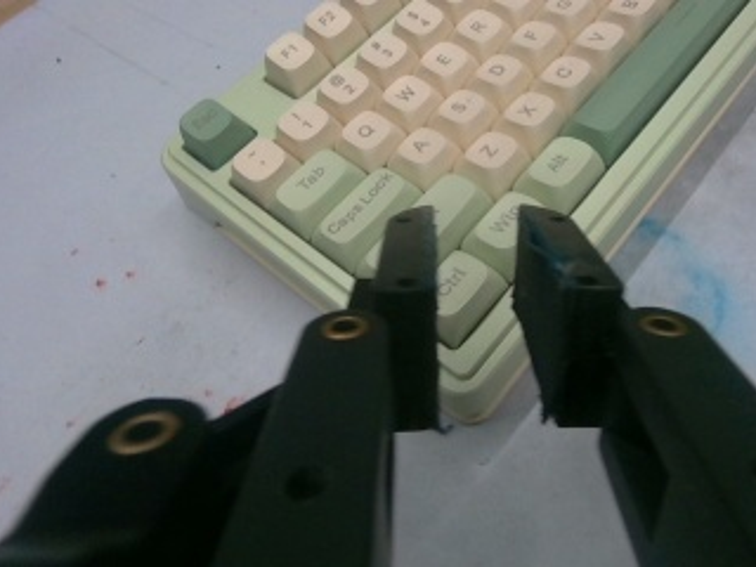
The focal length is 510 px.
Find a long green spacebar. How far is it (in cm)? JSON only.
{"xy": [613, 114], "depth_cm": 14.9}
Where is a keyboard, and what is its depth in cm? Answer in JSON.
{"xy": [471, 107], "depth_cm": 15.8}
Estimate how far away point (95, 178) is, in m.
0.22
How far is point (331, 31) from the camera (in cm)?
17.9
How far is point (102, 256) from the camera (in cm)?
19.8
